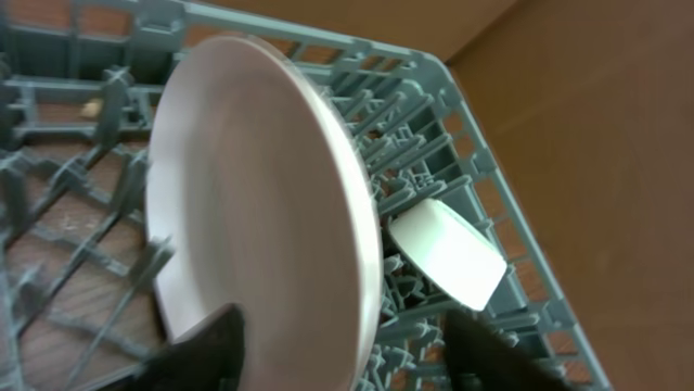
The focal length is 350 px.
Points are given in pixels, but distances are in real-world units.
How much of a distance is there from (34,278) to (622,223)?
0.702 metres

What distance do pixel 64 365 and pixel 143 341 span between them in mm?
41

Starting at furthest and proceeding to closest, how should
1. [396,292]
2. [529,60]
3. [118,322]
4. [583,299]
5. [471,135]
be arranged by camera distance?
[529,60] → [583,299] → [471,135] → [396,292] → [118,322]

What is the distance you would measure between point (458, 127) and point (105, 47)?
38.3 centimetres

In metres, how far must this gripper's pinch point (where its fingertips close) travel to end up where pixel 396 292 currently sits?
0.274

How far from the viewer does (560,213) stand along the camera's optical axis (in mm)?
607

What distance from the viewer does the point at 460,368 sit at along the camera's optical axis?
8.2cm

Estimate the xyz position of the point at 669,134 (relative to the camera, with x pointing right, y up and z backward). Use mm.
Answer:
(462, 85, -494)

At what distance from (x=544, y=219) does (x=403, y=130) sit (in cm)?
33.8

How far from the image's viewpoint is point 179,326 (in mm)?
225

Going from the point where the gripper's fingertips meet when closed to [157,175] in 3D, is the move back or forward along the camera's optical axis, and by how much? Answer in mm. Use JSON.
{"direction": "forward", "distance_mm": 137}

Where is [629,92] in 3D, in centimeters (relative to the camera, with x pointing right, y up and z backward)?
(43.1, 15.2, -52.5)

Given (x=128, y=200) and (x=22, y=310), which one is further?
(x=128, y=200)

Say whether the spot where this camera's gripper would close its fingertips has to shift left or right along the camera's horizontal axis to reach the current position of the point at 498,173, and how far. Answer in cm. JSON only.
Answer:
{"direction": "right", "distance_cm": 18.2}

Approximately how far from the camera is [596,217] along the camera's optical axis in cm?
56.6

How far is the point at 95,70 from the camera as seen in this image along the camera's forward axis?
10.15 inches

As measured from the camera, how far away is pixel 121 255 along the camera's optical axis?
0.243 metres

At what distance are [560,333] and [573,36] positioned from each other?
481mm

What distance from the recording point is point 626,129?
53.1cm

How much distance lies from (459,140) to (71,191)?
0.402 metres

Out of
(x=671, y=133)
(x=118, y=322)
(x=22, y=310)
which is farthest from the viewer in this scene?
(x=671, y=133)

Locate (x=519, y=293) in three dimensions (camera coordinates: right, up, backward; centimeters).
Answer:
(20.7, -11.7, -41.1)

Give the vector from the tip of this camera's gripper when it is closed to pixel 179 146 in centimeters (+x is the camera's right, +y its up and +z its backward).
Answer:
(-10.2, 6.5, -12.3)

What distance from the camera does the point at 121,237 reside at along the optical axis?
0.248 metres

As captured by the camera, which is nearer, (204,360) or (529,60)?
(204,360)

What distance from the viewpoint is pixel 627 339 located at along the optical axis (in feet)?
1.794

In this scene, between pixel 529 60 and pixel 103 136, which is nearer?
pixel 103 136
